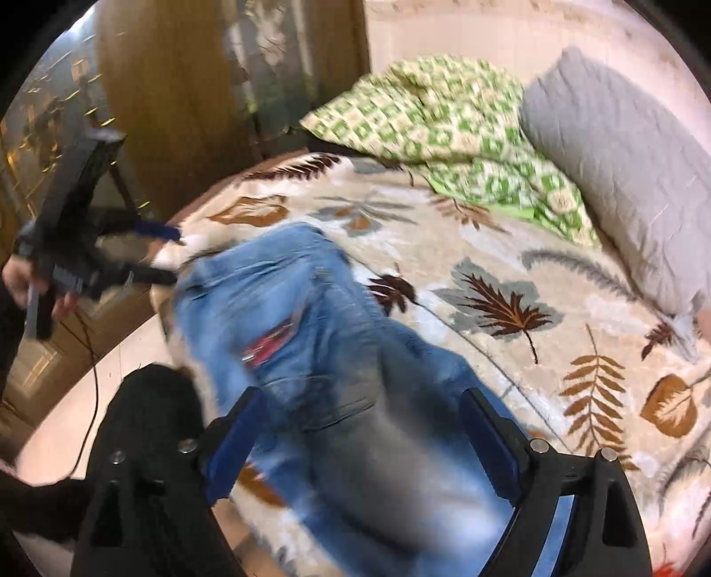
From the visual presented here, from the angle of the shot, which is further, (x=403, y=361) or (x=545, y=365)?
(x=545, y=365)

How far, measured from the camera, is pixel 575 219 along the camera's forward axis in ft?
1.097

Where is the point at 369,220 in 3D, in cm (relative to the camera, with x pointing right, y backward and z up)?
(1.4, -38.7, 13.6)

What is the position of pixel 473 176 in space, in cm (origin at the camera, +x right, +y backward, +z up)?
(19.0, -38.8, 22.6)

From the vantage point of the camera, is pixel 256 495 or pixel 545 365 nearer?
pixel 256 495

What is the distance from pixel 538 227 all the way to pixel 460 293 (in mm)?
229

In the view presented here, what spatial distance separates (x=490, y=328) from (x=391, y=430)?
159mm

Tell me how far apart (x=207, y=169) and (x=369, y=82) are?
621 millimetres

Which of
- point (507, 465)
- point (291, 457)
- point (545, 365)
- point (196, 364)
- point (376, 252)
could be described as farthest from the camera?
point (376, 252)

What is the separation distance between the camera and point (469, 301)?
28.9 cm

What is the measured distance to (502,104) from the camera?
0.360 m

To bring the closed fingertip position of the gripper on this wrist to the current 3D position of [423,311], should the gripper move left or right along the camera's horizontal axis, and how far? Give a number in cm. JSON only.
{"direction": "right", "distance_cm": 6.6}

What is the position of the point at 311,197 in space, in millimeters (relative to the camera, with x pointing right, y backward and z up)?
(-84, -444, 201)

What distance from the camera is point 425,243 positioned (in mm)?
349

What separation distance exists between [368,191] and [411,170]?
100 mm

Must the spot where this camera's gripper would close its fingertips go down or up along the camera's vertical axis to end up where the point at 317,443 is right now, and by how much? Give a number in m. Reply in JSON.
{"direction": "down", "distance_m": 0.057}

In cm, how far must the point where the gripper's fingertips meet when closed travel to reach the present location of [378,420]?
6.7

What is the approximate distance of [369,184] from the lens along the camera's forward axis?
0.448 m

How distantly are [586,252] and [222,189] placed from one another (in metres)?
0.687

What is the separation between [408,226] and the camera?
0.374 metres

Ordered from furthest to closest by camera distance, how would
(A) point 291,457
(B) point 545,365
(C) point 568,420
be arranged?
1. (B) point 545,365
2. (C) point 568,420
3. (A) point 291,457

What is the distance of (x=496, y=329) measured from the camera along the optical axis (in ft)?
0.862

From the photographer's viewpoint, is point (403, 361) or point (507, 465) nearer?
point (507, 465)

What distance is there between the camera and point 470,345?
0.831ft

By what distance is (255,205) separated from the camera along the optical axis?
0.432m

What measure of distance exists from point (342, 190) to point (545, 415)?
0.448 metres

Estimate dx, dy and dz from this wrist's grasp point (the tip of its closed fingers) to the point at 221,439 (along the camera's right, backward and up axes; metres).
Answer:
(-0.048, 0.053, -0.006)
